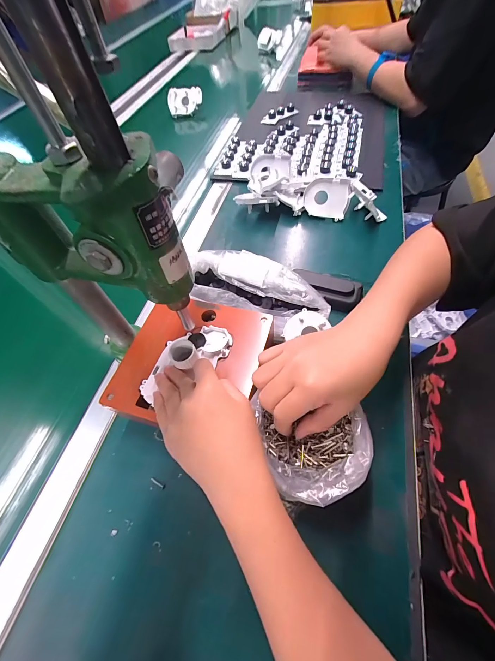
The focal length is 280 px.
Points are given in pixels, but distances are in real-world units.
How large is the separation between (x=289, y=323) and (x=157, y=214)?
8.97 inches

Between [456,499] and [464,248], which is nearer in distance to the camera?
[456,499]

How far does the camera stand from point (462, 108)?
0.728 m

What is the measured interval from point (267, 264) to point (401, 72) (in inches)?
25.47

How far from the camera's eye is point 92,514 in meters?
0.296

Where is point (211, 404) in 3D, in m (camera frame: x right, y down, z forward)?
(-0.029, 0.058, 0.220)

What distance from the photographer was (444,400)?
0.226 metres

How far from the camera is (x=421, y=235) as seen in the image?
12.65 inches

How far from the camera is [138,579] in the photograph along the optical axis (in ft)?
0.861

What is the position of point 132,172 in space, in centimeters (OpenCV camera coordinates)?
(-6.0, -8.2, 14.5)

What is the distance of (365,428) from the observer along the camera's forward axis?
9.15 inches

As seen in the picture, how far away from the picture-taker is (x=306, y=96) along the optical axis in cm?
80.0

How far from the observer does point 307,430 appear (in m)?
0.239

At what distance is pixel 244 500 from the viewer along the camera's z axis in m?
0.199

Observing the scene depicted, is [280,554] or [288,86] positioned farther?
[288,86]

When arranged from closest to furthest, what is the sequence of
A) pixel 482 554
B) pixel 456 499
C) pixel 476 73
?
pixel 482 554, pixel 456 499, pixel 476 73

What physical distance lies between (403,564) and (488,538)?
0.403 ft

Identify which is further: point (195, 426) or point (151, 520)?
point (151, 520)

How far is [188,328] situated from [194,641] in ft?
0.896

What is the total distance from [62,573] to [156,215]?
346 mm

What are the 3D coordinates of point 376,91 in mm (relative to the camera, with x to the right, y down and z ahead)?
(342, -631, 735)

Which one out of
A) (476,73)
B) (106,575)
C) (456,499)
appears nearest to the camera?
(456,499)

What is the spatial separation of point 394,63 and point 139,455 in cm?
97.5
